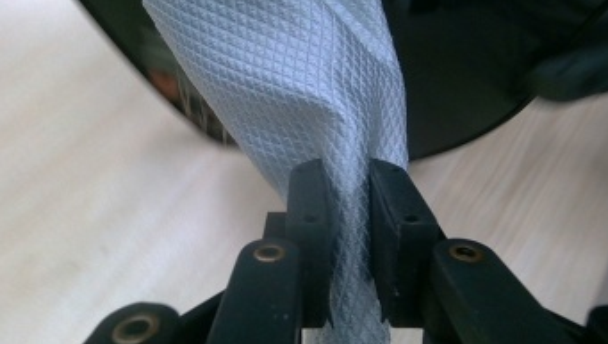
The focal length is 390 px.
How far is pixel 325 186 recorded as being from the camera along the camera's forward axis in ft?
0.29

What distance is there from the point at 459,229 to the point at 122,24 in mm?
203

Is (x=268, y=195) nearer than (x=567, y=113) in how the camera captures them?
Yes

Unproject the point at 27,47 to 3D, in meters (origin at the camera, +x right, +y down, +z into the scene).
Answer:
(-0.167, -0.076, 0.233)

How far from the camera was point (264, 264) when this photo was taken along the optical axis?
0.07 meters

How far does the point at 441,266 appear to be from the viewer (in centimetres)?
6.8

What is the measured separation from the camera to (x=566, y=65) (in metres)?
0.15

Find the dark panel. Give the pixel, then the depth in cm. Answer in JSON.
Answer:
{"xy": [464, 88], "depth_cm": 16.8}

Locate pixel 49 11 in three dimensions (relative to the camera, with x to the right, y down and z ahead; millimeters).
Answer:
(-161, -101, 243)

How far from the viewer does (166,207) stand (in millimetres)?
213

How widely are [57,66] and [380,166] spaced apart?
8.82 inches

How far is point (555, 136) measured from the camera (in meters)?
0.26

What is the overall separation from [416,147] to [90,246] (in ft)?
0.58

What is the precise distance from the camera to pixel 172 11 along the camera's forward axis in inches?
3.59

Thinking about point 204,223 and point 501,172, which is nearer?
point 204,223

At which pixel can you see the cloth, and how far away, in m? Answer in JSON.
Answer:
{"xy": [286, 68], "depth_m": 0.092}

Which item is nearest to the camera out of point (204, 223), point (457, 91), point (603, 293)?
point (457, 91)

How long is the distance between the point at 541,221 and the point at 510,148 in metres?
0.05

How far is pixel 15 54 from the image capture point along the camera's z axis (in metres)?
0.23
